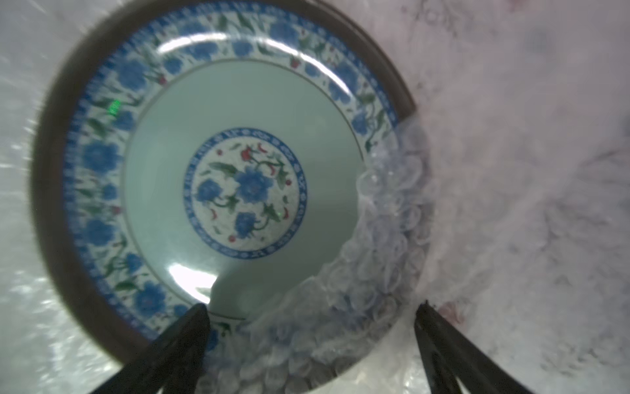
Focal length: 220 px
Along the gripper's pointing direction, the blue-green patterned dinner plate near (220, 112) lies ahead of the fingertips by 41 mm.
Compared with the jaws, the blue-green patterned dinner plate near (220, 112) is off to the left.
